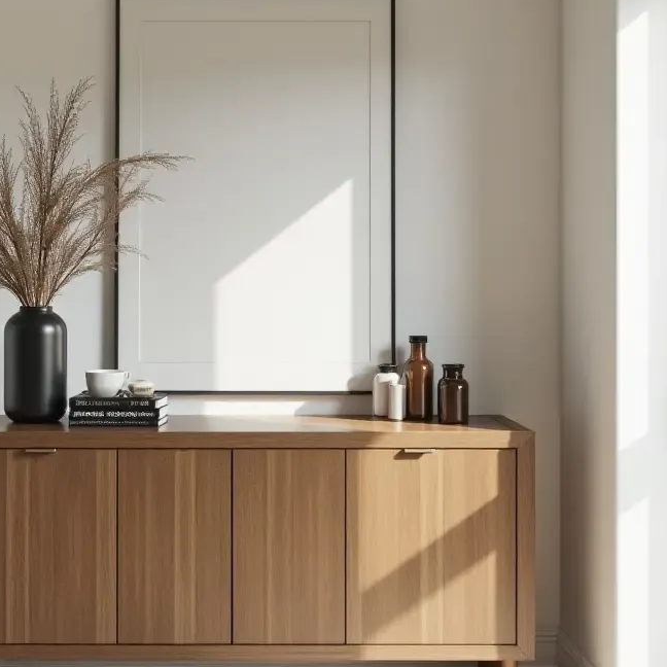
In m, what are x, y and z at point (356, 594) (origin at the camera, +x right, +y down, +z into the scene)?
(0.06, 0.73, 3.03)

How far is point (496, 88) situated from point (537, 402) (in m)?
1.02

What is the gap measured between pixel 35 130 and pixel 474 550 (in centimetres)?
180

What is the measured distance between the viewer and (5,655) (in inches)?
117

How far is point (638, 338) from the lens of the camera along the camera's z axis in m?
2.93

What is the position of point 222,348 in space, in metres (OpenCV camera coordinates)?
(-0.35, 0.05, 3.40)

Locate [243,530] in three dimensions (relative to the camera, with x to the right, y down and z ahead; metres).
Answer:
(-0.25, 0.55, 3.01)

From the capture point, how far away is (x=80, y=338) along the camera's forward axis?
11.1ft

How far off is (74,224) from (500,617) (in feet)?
5.70

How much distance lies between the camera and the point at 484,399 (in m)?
3.49

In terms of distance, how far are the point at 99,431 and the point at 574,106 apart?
1728 millimetres

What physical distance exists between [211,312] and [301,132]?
641mm

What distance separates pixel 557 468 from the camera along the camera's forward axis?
138 inches

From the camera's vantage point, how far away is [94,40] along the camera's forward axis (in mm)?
3356

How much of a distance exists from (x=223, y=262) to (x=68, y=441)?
0.78 m

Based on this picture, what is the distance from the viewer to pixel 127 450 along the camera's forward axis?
2.98 meters

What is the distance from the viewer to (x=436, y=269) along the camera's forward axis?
346 centimetres

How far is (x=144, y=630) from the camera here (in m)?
3.00
